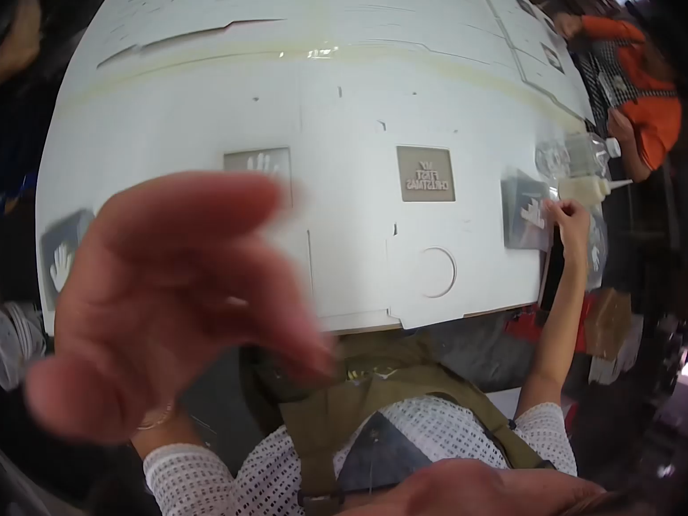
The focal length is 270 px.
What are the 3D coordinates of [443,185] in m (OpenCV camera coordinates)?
(0.141, -0.103, 0.360)

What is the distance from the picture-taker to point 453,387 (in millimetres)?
317

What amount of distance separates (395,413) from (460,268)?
22.1 cm

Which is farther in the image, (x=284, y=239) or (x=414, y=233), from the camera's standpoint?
(x=414, y=233)

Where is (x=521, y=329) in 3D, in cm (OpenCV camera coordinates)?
(96.8, 37.5, 122.7)

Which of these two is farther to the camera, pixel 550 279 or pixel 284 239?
pixel 550 279

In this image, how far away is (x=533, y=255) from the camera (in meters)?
0.41

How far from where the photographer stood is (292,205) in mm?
320

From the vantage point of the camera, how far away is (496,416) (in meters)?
0.24

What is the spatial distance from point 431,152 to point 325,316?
0.873 ft

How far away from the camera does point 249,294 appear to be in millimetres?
79

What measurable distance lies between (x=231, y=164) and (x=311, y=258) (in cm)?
15.4

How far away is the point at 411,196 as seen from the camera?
1.144 feet

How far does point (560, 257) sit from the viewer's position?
370 mm

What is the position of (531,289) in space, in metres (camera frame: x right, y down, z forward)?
(0.341, 0.052, 0.409)

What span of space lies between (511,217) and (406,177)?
192 mm

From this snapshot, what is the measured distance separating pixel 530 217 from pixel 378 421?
0.38 metres

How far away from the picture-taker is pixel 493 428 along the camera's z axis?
0.724 feet

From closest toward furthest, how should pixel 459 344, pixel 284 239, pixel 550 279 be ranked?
1. pixel 284 239
2. pixel 550 279
3. pixel 459 344

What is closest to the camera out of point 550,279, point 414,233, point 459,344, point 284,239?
point 284,239

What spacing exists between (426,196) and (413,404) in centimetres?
26.6

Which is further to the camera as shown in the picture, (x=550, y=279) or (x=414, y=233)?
(x=550, y=279)

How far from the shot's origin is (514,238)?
1.253 feet
